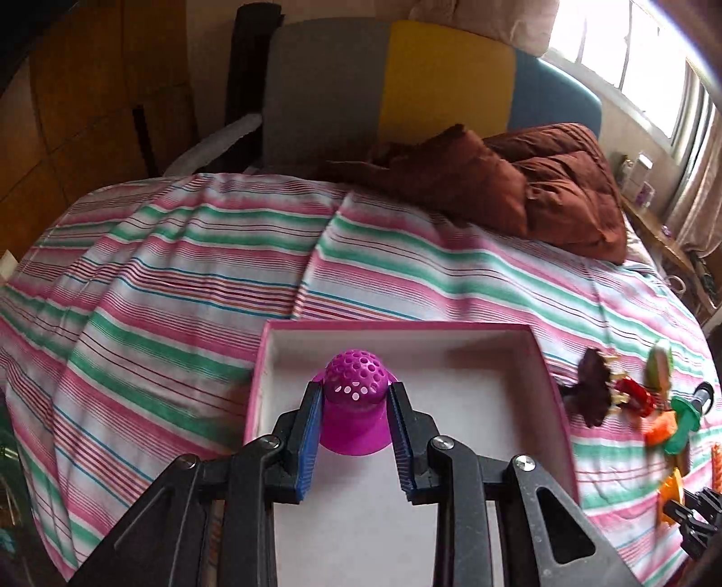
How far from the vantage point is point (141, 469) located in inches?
4.94

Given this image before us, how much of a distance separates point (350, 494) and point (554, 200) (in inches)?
15.45

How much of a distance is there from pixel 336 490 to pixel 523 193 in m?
0.372

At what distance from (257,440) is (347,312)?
143 millimetres

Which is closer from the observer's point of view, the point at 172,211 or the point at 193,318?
the point at 193,318

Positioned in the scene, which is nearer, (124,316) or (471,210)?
(124,316)

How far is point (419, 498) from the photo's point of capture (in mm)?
65

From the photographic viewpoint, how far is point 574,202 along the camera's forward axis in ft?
0.893

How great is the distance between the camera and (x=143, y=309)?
0.669ft

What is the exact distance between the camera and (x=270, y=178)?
34.5 centimetres

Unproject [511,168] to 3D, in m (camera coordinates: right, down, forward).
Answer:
(0.192, -0.180, 0.267)

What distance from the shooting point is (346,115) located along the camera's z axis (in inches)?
26.16

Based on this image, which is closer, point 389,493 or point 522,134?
point 389,493

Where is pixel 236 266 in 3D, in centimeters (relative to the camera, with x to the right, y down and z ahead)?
(-11.0, -4.6, 23.8)

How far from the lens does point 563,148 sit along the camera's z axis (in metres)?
0.362

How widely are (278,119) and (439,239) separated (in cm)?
74.7

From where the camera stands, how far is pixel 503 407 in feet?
0.545
